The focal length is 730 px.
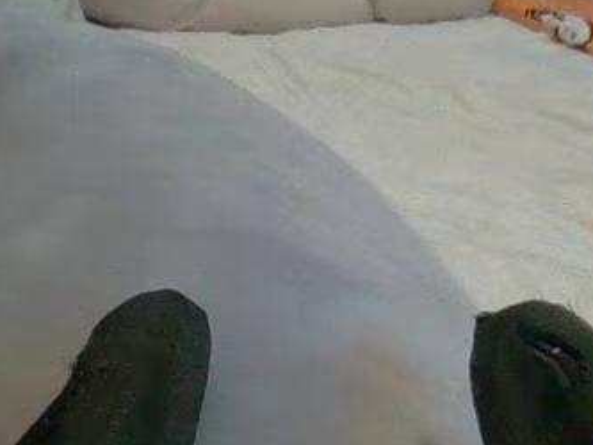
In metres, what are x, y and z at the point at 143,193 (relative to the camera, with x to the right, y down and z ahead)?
(-0.043, -0.008, 0.203)

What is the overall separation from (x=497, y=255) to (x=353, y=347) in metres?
0.45

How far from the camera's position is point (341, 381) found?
0.13 meters

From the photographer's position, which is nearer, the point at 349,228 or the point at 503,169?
the point at 349,228

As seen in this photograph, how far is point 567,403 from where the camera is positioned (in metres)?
0.07

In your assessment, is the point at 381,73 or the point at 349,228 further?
the point at 381,73

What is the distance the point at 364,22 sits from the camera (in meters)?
1.12

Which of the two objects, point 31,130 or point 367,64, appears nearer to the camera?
point 31,130

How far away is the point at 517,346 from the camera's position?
0.286 feet

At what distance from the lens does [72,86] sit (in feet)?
0.88

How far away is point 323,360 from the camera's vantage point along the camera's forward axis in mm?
134

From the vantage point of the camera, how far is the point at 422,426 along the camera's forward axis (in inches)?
4.74

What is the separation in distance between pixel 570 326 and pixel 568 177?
0.66m

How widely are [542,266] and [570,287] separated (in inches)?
1.19

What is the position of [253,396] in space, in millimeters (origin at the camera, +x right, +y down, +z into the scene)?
(-7, 28, 115)

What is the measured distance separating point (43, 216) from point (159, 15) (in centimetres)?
85.7

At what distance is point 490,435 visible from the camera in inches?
3.49

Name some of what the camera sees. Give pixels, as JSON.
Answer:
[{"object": "pillow", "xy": [244, 385]}]
